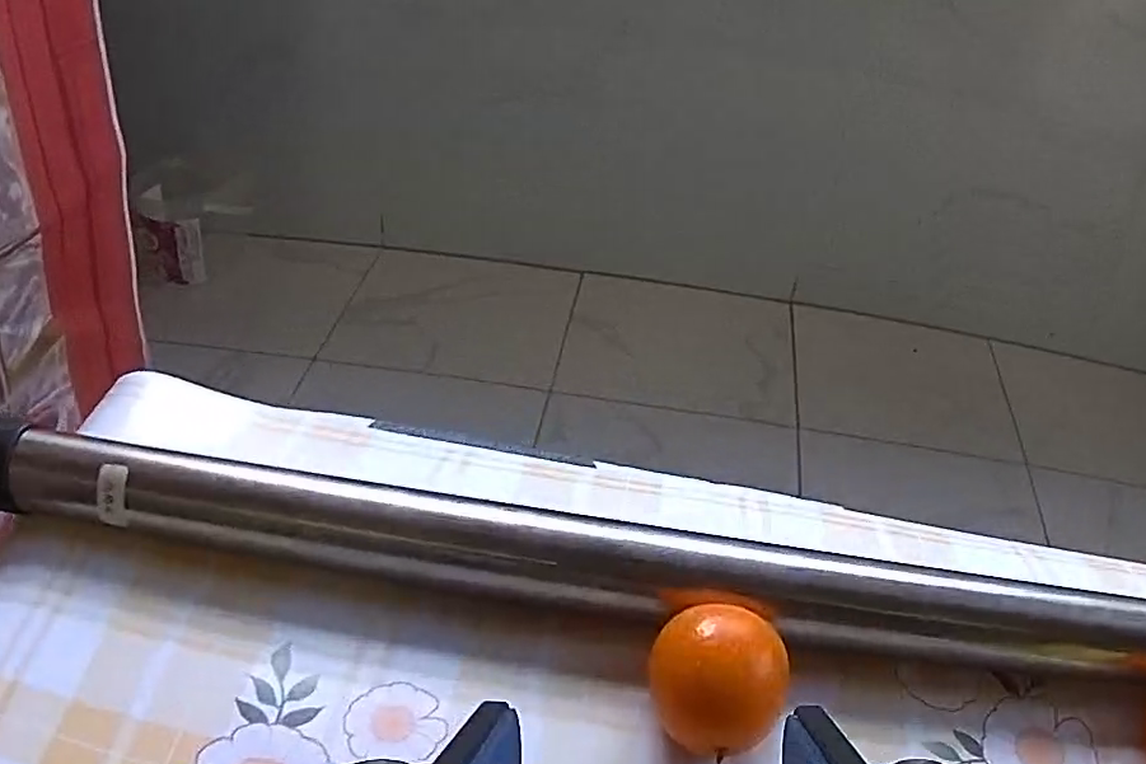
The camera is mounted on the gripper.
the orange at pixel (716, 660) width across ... 1.4 inches
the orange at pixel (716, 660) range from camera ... 9.0 inches
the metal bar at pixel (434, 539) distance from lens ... 10.3 inches
